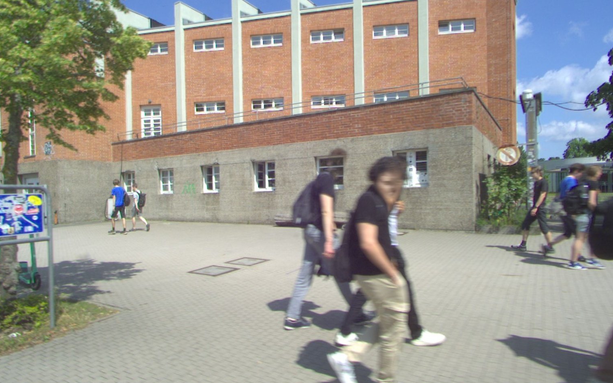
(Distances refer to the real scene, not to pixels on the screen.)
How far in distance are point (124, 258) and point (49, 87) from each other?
554 centimetres

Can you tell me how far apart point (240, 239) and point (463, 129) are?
741cm

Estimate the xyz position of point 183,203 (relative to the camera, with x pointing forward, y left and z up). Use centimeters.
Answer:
(1847, 584, -53)

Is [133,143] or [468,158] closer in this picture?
[468,158]

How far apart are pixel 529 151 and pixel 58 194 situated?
64.8 ft

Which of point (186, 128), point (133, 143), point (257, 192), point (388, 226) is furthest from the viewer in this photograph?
point (186, 128)

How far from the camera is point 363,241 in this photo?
2.65 metres

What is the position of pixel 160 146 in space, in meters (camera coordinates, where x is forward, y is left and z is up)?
(19.30, 7.27, 2.12)

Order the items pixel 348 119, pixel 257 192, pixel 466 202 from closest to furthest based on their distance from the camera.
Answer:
pixel 466 202 → pixel 348 119 → pixel 257 192

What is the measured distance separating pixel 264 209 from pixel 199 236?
4096 mm

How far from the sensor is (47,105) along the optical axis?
16.3 feet

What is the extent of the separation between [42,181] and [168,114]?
7.19 m

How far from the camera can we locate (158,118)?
73.1 ft

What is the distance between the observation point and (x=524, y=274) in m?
6.81

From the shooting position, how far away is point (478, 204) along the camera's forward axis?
1268 cm

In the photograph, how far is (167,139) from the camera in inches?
747

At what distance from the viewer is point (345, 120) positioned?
46.8 feet

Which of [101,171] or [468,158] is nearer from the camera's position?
[468,158]

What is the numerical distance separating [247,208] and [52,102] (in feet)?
37.2

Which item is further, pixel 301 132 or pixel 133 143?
pixel 133 143

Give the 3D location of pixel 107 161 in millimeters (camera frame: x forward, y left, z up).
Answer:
(20944, 10772, 1546)

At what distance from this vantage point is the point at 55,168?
61.9 ft

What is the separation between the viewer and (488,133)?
46.0 ft
